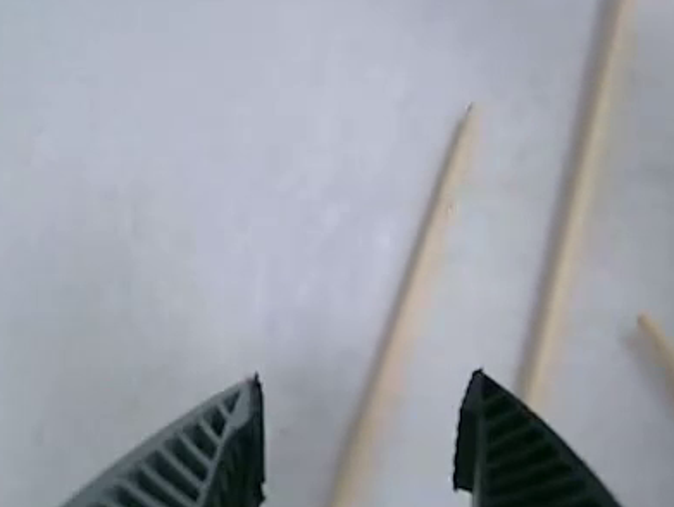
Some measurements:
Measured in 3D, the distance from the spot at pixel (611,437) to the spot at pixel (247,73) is 15.9 cm.
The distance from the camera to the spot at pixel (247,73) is 26.0 cm.
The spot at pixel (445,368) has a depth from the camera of 19.6 cm.
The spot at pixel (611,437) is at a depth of 17.9 cm.
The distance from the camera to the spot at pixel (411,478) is 18.5 cm.
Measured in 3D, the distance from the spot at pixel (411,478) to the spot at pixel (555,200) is 8.3 cm.
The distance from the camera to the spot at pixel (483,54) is 24.0 cm.
